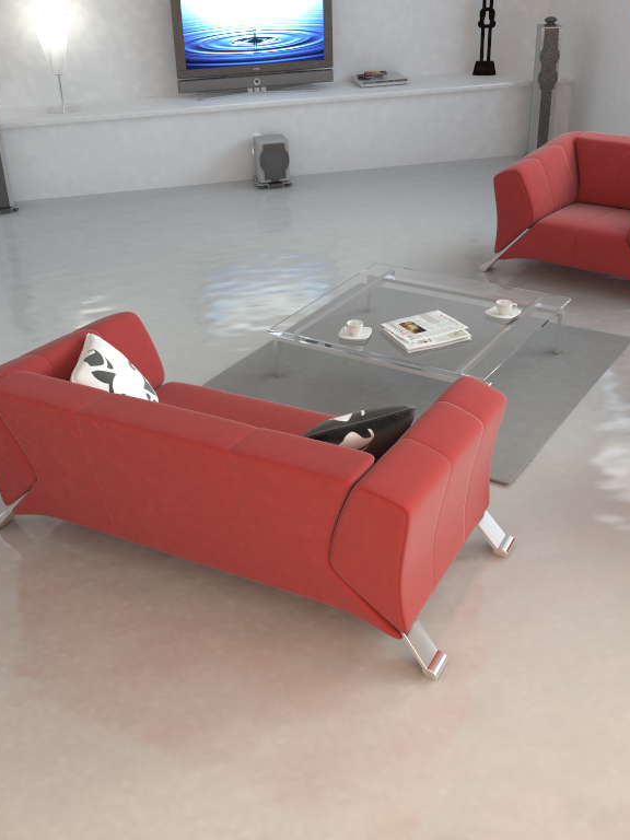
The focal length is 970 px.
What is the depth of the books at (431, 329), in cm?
470.9
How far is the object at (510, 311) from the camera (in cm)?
485.8
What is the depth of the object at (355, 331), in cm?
470.9
